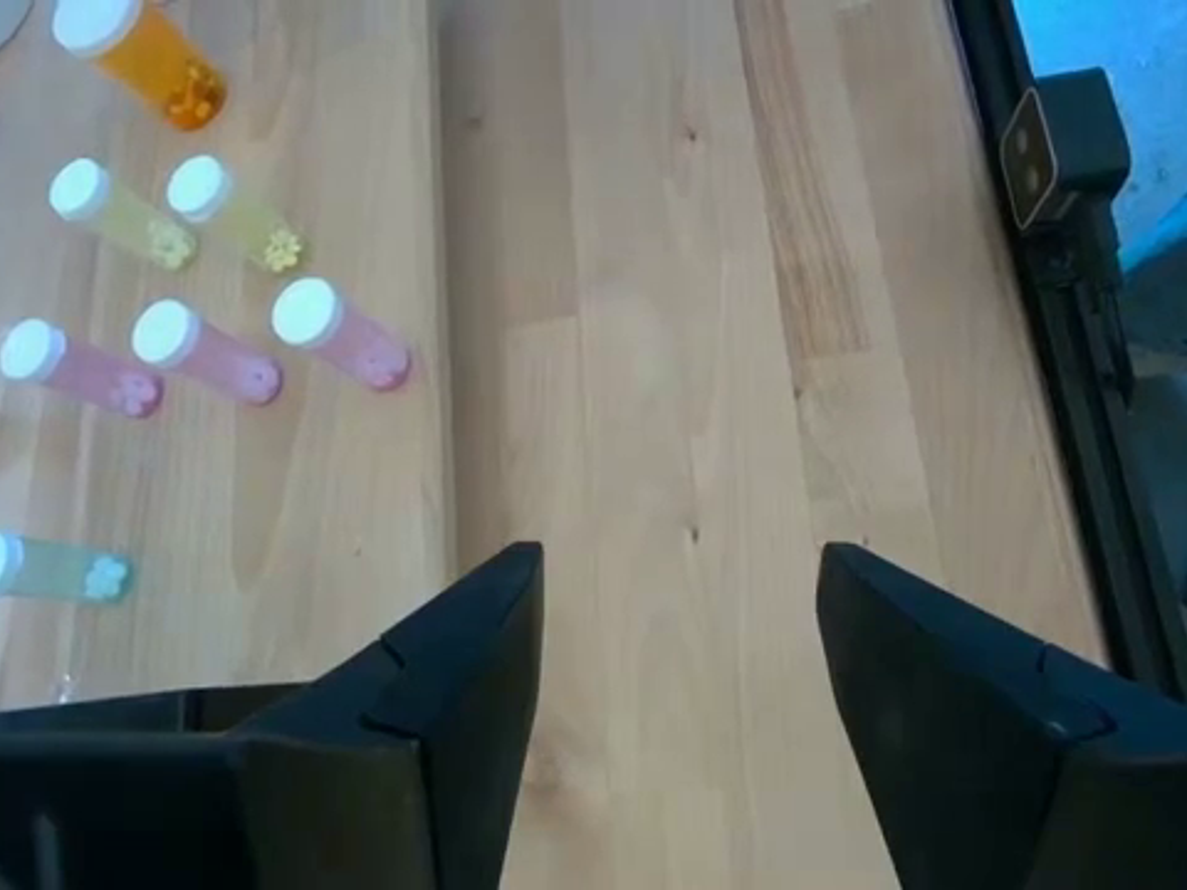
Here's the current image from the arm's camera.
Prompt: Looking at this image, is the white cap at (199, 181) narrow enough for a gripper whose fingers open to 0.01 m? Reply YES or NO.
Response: NO

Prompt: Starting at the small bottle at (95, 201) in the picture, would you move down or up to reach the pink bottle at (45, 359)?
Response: Down

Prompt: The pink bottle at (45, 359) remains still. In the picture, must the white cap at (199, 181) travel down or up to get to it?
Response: Down

